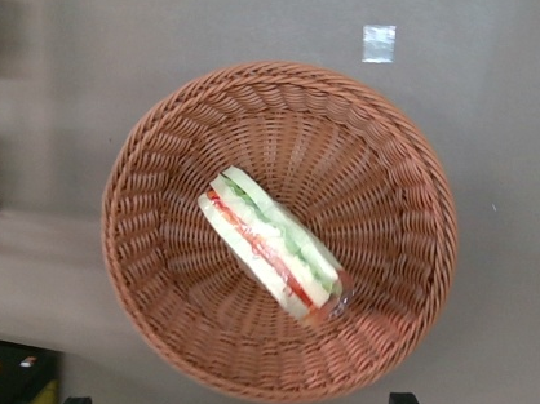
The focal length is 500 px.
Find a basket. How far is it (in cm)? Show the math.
Location: (318, 140)
Opposite edges: (103, 232), (455, 232)
Size in the image = 455 - 103 = 352 px
Real size: about 28.8 cm
Depth = focal length * real size / size in the image = 500 * 28.8 / 352 = 40.9 cm
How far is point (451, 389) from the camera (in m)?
0.49
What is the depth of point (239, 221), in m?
0.40
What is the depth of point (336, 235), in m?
0.45
